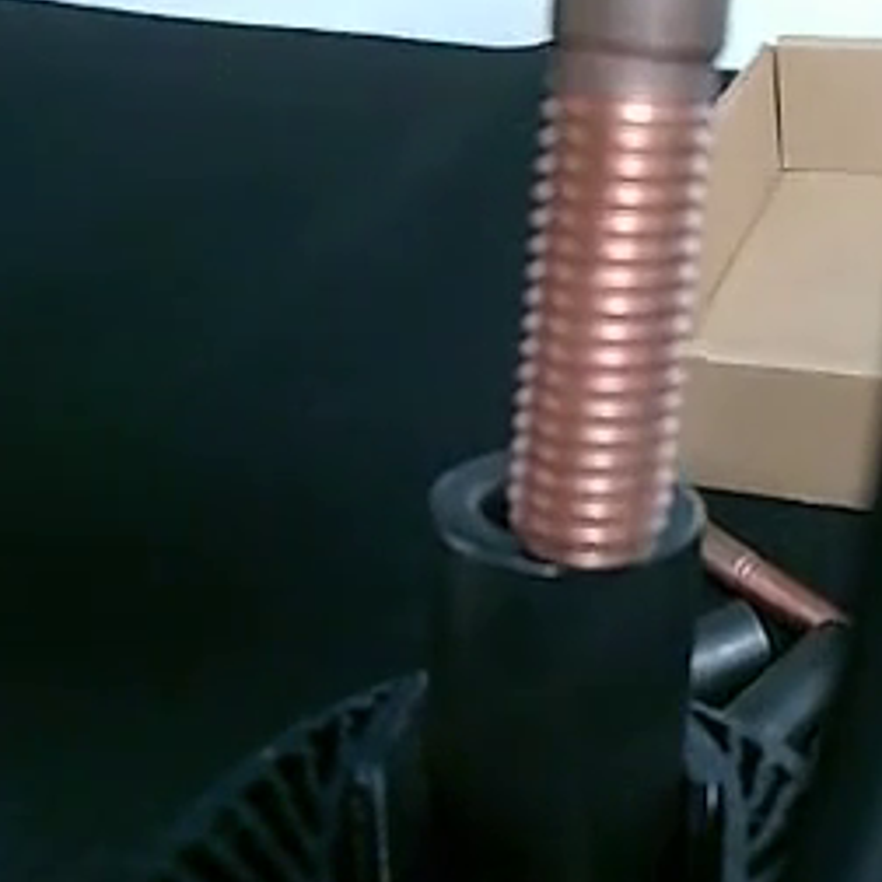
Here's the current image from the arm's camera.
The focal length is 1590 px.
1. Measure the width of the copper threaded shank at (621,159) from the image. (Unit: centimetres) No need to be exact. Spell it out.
one centimetre
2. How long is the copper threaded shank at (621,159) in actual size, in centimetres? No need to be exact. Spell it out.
three centimetres
